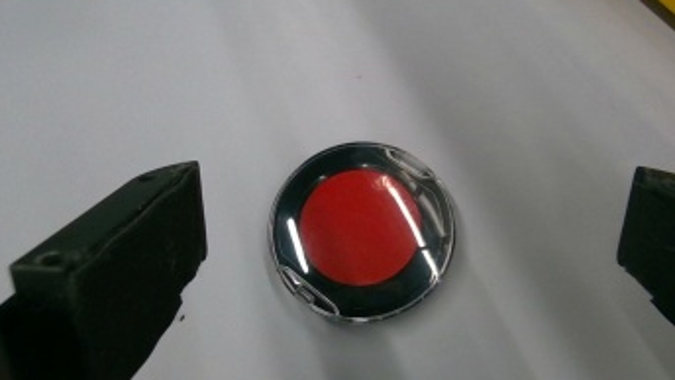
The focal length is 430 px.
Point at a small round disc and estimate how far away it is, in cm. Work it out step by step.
Location: (363, 230)
Edges: (297, 297), (426, 168)
Size in pixels = √((426 − 297)² + (297 − 168)²) = 182 px
Real size ≈ 6.2 cm
Distance from the camera = focal length × real size ÷ size in pixels = 430 × 6.2 ÷ 182 = 14.6 cm
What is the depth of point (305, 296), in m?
0.134
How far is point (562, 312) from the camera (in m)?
0.134
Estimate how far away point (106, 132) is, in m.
0.171
